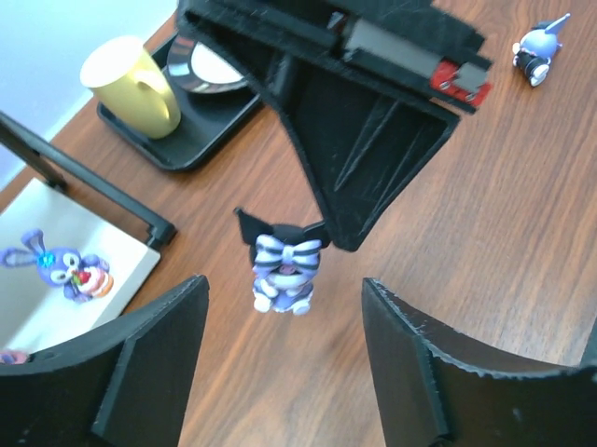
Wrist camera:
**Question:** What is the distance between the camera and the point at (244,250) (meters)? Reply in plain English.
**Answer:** From where the picture was taken, the point at (244,250) is about 0.366 metres away.

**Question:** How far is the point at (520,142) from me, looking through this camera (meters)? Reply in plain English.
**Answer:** The point at (520,142) appears at a camera distance of 0.340 metres.

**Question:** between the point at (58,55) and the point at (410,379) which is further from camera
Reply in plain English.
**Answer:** Seen from the camera, of the point at (58,55) and the point at (410,379) the further one is the point at (58,55).

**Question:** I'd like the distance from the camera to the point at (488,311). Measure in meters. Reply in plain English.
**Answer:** The distance from the camera to the point at (488,311) is 0.280 metres.

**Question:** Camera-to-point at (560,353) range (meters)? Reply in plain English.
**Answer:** The point at (560,353) is at a depth of 0.255 metres.

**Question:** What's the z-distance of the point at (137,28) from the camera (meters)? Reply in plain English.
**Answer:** The camera depth at the point at (137,28) is 0.605 metres.

